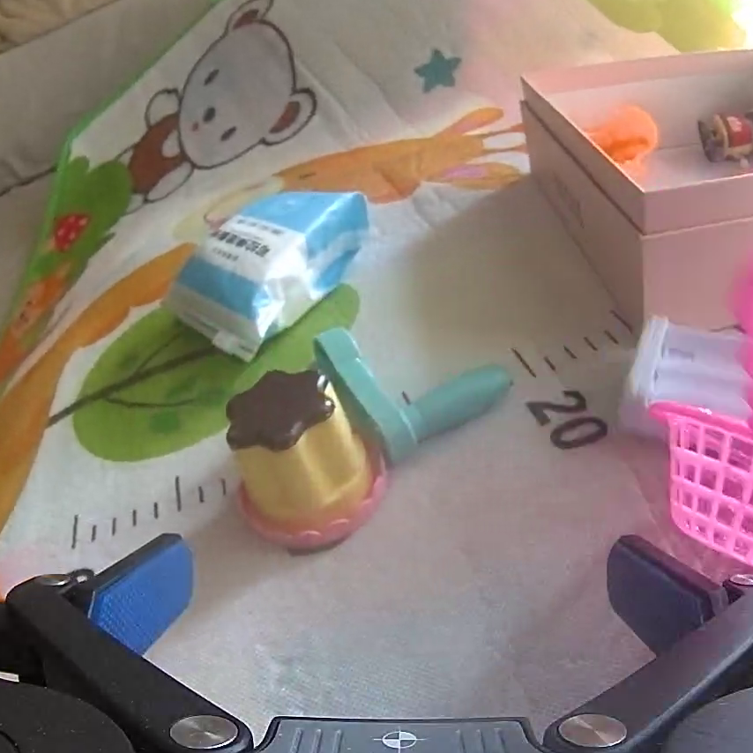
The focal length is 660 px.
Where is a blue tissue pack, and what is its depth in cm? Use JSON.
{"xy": [285, 253], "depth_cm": 31.7}
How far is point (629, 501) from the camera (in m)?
0.207
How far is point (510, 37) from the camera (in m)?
0.544
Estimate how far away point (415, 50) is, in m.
0.584
